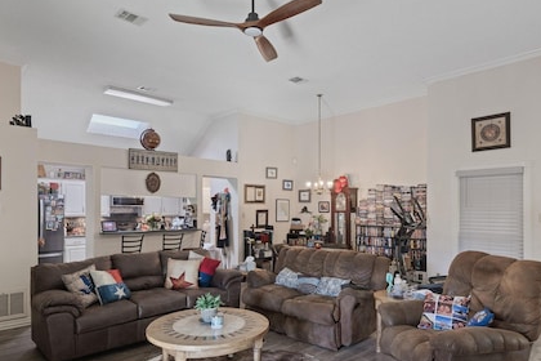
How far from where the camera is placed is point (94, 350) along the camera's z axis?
3.49 metres

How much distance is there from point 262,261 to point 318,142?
10.2ft

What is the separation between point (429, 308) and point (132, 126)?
804 cm

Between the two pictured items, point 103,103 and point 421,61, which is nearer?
point 421,61

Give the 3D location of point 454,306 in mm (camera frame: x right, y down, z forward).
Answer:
(1582, 1088, 2960)

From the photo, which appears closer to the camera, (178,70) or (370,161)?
(178,70)

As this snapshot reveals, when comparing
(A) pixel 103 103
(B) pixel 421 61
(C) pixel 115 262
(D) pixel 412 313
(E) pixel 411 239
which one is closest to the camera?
(D) pixel 412 313

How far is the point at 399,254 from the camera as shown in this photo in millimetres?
6253

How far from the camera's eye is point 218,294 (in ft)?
14.8

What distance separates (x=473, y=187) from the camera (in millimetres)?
5622

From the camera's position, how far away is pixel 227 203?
820cm

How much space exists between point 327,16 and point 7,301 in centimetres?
532

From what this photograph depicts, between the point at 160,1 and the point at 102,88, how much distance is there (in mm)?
3579

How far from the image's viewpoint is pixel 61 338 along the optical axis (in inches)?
130

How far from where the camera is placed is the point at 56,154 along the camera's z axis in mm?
5807

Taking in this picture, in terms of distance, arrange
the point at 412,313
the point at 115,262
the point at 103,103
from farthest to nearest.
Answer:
the point at 103,103, the point at 115,262, the point at 412,313

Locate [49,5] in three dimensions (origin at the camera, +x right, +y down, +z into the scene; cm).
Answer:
(-240, -187, 420)

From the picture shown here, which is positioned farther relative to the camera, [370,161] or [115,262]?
[370,161]

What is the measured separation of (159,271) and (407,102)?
17.9 ft

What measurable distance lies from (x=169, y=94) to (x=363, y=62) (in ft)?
12.6

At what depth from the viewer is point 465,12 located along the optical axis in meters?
4.16

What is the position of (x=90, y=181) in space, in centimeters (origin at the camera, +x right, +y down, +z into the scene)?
(-306, 4, 623)

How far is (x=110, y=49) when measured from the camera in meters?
5.32
